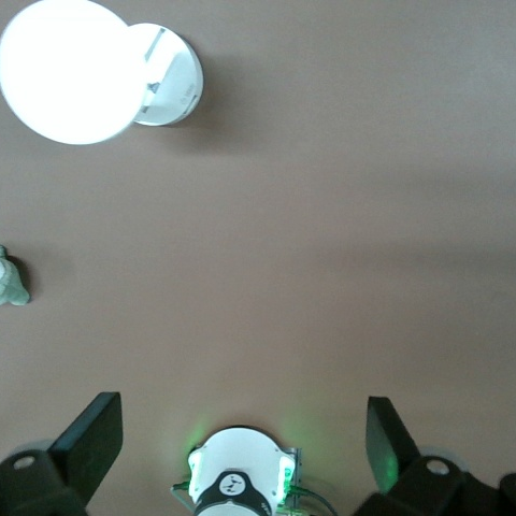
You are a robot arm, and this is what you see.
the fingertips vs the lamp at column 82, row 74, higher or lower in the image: lower
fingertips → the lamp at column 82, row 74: 315mm
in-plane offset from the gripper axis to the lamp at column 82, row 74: left 145mm, then up 201mm
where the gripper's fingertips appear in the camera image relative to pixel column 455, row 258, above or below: below
